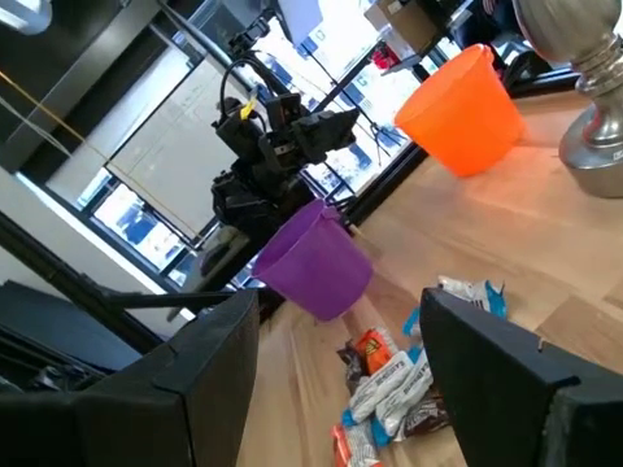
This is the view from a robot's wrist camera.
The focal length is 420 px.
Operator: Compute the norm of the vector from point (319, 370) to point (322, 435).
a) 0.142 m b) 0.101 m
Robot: b) 0.101 m
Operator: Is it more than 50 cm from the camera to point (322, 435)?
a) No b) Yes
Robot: a) No
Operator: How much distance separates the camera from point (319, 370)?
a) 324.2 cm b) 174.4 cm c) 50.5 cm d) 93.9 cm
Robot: c) 50.5 cm
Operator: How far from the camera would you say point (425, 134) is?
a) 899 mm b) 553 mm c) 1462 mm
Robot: b) 553 mm
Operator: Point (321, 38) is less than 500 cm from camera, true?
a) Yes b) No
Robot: a) Yes
